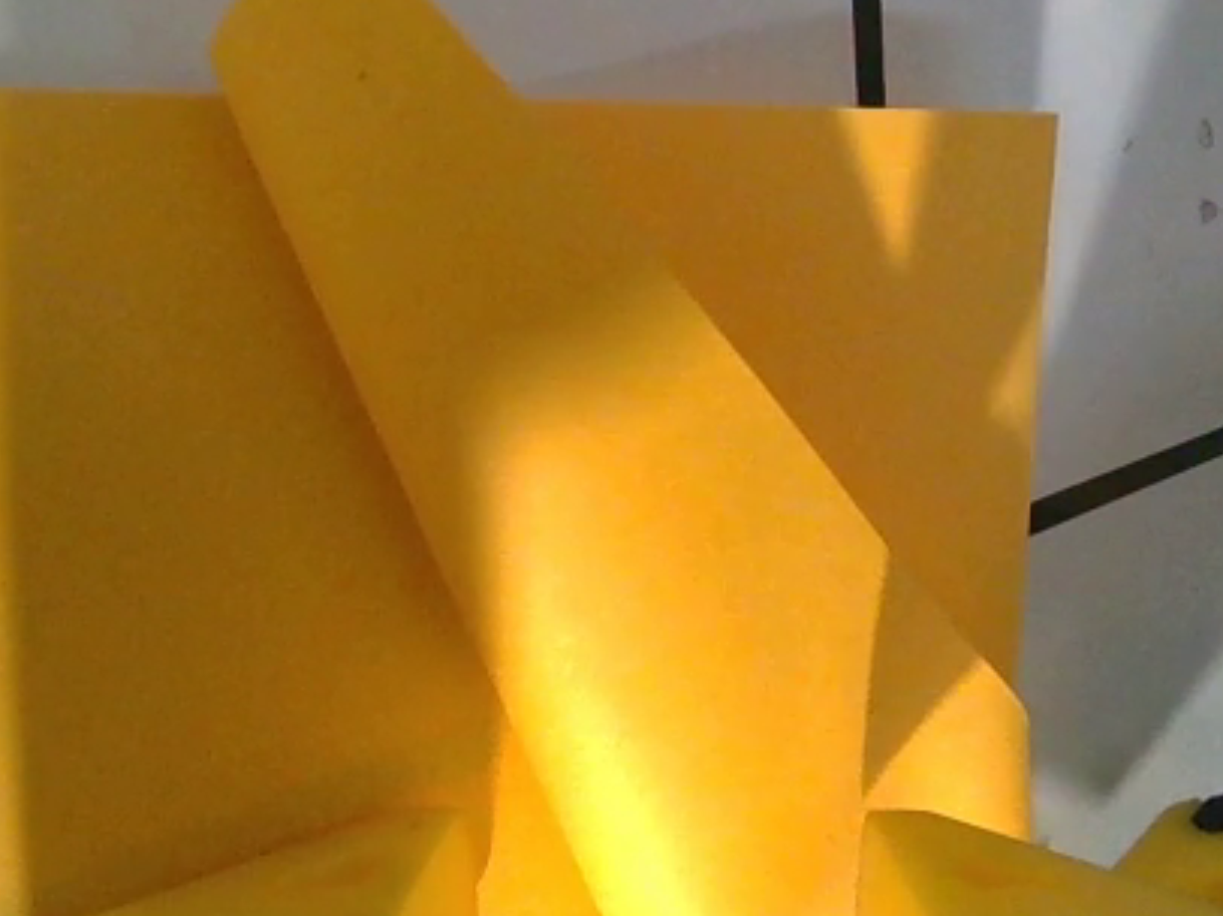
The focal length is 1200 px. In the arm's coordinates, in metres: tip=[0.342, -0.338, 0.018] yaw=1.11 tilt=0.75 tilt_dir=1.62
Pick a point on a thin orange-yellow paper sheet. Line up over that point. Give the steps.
Thin orange-yellow paper sheet: at (628, 546)
Going straight down, the gripper lands at: (657, 865)
Gap right in the image ≈ -0.004 m
Gap up in the image ≈ 0.027 m
Image right, in the arm's axes = (cos(yaw), sin(yaw)) = (cos(1.11), sin(1.11)) = (0.445, 0.896)
Image up, in the arm's axes = (-sin(yaw), cos(yaw)) = (-0.896, 0.445)
Move = gap right × image right + gap up × image up = -0.004 × (0.445, 0.896) + 0.027 × (-0.896, 0.445) = (-0.026, 0.008) m
Goal = tip + move = (0.342, -0.338) + (-0.026, 0.008) = (0.316, -0.330) m
Length of the move = √((-0.026)² + 0.008²) = 0.027 m
Lined up before the move (within 0.02 m)? 0.027 ≥ 0.02, so no
